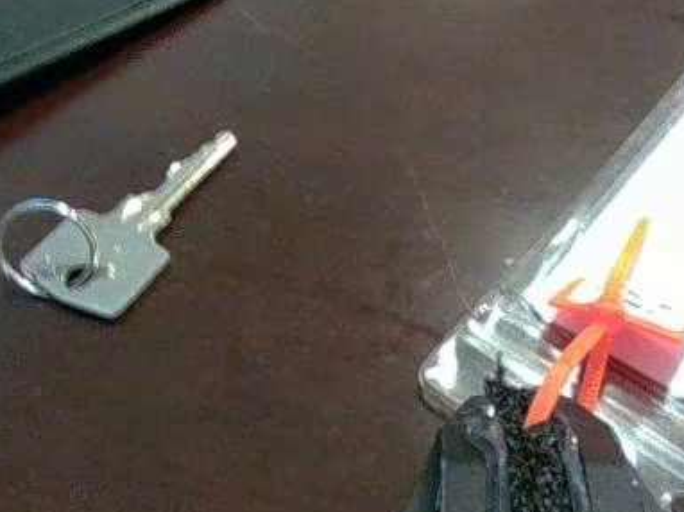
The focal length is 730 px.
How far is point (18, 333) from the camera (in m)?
0.15
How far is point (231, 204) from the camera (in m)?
0.17
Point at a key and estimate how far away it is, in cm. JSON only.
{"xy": [133, 258], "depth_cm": 15.4}
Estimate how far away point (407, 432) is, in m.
0.14
